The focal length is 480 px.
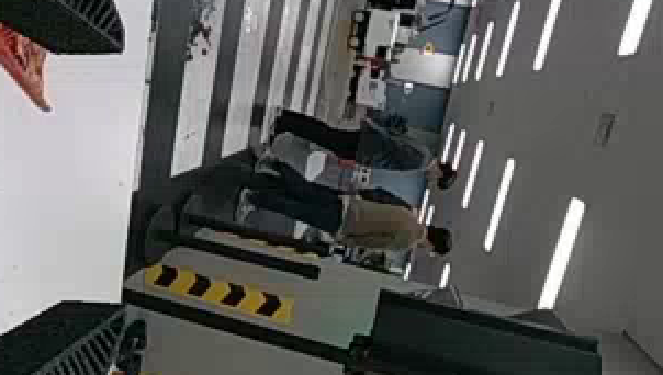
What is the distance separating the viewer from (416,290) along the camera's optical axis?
291.6cm

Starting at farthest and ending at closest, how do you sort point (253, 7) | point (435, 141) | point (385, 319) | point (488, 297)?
point (435, 141)
point (488, 297)
point (253, 7)
point (385, 319)

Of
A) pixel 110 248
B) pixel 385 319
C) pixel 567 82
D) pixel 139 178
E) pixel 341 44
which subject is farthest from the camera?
pixel 341 44

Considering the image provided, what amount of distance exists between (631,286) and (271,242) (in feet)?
7.177

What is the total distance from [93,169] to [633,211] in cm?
342.2

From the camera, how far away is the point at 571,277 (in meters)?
3.807

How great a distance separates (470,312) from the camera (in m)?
1.623

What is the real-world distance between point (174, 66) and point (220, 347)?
1.447m

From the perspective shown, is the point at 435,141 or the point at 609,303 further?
the point at 435,141

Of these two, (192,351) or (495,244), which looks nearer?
(192,351)

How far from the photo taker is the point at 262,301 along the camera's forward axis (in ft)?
7.869

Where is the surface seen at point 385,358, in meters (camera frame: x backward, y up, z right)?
(-1.587, -0.560, 0.173)

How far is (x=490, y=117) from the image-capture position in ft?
27.084

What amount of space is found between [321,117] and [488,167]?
2.731 metres

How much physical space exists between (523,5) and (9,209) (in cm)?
848.0

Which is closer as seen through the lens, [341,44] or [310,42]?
[310,42]

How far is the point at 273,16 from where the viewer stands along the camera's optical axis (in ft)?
11.962

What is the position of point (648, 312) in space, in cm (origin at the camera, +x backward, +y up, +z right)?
(-277.7, -69.8, 176.4)

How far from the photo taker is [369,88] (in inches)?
359.30

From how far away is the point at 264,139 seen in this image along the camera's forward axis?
4248 mm

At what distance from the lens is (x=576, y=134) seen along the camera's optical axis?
14.461 feet

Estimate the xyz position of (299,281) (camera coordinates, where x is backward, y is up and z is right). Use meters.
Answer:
(-2.646, -0.521, -0.181)

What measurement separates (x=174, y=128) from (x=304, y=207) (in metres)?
1.731
